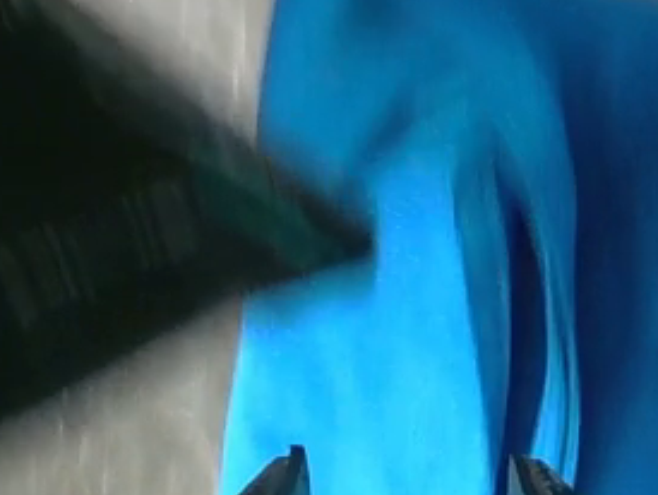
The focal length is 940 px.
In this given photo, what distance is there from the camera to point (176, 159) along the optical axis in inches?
5.18

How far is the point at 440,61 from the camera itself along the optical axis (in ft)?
0.631

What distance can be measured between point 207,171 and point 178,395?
0.151 metres

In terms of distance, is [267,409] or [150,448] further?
[150,448]

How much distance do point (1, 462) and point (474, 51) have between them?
0.255 metres

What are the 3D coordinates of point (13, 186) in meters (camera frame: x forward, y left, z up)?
(0.121, 0.038, 0.007)

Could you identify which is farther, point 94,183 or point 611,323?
point 611,323

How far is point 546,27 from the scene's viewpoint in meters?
0.180

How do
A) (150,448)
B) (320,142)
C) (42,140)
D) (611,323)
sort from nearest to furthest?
(42,140) → (611,323) → (320,142) → (150,448)

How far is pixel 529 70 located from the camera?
0.593 ft

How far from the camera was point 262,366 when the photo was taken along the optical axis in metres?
0.236

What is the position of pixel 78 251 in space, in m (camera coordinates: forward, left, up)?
(0.129, 0.033, -0.001)

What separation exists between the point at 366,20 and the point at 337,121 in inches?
0.88

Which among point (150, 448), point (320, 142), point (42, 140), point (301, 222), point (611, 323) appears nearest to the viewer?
point (42, 140)

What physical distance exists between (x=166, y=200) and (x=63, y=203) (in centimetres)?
1.4

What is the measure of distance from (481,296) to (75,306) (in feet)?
0.284

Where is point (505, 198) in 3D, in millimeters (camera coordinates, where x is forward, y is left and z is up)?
(183, -35, 9)

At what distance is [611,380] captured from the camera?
6.92 inches

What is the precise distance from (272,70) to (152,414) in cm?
11.4

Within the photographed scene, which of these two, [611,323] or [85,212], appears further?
[611,323]

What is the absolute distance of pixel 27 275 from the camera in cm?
12.6

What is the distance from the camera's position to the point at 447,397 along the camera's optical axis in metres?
0.197

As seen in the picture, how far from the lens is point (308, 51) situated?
22.0 cm
